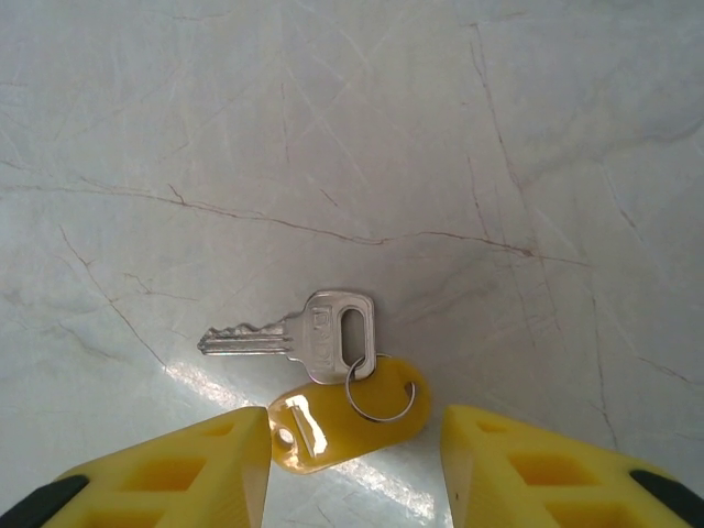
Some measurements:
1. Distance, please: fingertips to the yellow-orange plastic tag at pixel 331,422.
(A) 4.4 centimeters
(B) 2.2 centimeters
(B)
